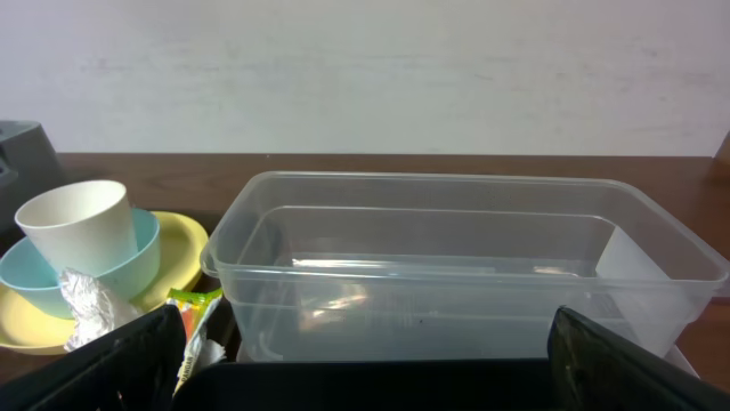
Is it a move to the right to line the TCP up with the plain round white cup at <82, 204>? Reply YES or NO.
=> NO
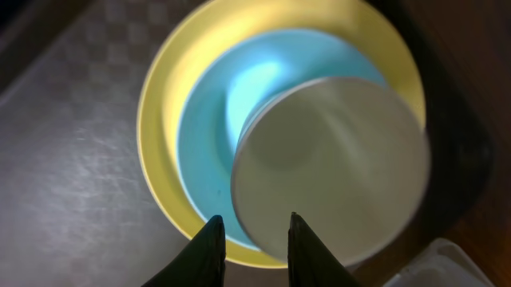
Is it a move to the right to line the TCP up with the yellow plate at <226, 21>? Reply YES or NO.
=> NO
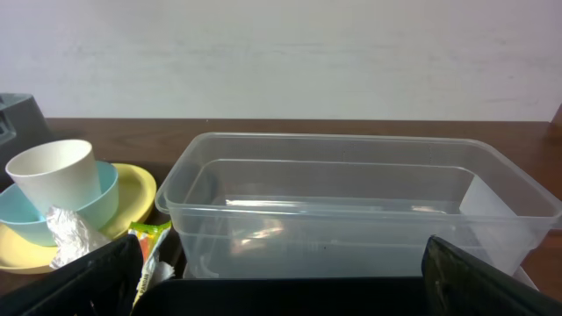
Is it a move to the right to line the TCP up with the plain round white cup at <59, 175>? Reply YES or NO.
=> NO
